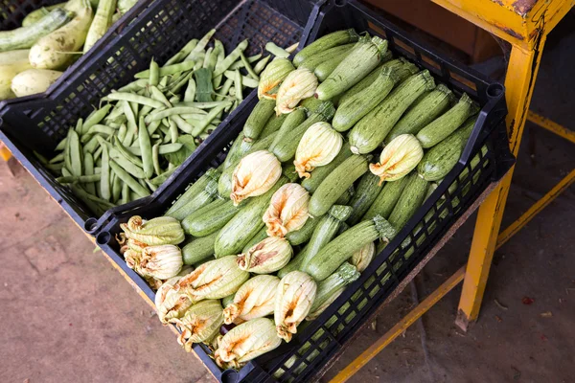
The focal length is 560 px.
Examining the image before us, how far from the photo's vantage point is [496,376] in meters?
3.02

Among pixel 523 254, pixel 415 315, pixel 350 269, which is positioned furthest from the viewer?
pixel 523 254

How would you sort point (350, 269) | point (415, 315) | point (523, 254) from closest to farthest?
point (350, 269), point (415, 315), point (523, 254)

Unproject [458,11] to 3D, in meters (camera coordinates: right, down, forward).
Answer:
(0.55, -0.58, 1.78)

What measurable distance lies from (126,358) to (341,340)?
2.06m

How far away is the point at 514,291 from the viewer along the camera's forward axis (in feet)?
10.8

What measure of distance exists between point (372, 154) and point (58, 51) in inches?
92.2

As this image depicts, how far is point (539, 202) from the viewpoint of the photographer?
10.0ft

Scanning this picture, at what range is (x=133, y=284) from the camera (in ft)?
7.13

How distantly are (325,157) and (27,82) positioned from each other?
7.22ft

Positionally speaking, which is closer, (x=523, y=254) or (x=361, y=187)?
(x=361, y=187)

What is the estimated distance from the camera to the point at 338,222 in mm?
1921

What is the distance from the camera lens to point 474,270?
2.75 metres

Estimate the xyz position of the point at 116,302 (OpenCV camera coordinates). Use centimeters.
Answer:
(-116, 75, 378)

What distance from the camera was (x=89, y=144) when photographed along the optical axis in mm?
3186

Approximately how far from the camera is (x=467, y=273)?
283 cm

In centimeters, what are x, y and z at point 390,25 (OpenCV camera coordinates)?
(40, -64, 214)

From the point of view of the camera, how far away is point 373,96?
2016 millimetres

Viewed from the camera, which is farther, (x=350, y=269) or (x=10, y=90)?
(x=10, y=90)

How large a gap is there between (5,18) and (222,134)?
225 centimetres

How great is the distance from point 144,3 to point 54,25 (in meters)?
0.82

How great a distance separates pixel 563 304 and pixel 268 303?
216 centimetres

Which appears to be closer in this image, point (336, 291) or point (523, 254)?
point (336, 291)
